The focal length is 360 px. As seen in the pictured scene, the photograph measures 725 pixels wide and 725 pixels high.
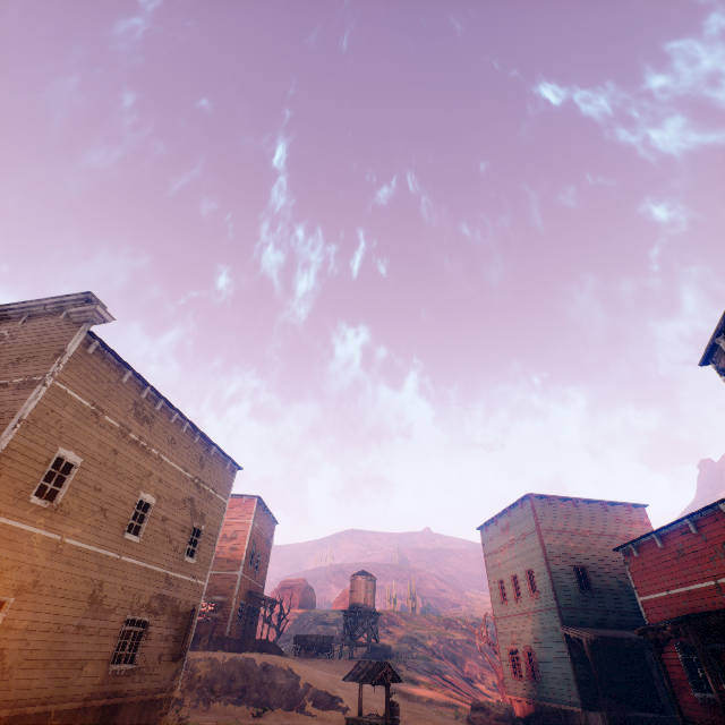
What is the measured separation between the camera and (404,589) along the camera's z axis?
74188mm

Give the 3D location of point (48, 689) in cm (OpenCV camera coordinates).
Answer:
(-931, 968, 1073)

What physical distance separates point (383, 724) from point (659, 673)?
53.2 ft

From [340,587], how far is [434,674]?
168 feet

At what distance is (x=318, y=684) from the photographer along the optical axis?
20188 mm

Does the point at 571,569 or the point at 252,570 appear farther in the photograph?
the point at 252,570

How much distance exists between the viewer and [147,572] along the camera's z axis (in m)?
14.7

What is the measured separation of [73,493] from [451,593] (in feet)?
266

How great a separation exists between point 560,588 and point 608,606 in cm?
274

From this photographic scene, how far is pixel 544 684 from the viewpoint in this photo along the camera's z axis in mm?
20000

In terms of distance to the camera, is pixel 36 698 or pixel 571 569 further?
pixel 571 569

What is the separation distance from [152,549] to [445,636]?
42471 mm

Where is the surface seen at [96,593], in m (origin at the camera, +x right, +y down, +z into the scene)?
(-9.14, 7.93, 12.48)

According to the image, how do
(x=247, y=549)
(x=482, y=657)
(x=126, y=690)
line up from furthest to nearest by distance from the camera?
1. (x=482, y=657)
2. (x=247, y=549)
3. (x=126, y=690)

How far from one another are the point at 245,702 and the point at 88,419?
1715cm

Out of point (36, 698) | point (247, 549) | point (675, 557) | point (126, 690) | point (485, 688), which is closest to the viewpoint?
point (36, 698)

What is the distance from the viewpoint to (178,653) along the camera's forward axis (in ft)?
52.1

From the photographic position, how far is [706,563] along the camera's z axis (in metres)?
13.2

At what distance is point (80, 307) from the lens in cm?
1334

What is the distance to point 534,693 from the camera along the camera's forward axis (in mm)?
20734

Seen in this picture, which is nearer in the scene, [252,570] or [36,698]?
[36,698]

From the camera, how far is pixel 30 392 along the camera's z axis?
37.0 feet

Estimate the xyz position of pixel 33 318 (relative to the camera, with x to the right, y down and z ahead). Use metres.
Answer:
(-12.84, -1.70, 14.15)
